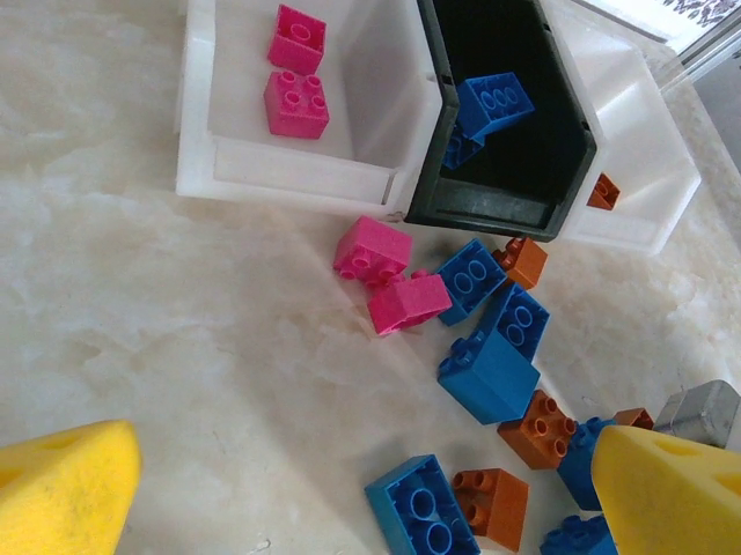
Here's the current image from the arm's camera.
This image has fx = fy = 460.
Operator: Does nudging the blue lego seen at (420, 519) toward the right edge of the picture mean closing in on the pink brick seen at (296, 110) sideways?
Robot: No
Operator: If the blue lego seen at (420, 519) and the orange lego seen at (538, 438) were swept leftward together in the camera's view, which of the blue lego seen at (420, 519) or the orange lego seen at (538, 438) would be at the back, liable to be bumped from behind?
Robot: The orange lego
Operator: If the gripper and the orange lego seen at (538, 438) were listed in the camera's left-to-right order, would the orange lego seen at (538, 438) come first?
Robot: No
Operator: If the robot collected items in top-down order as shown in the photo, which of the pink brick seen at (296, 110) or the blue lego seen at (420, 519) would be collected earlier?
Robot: The pink brick
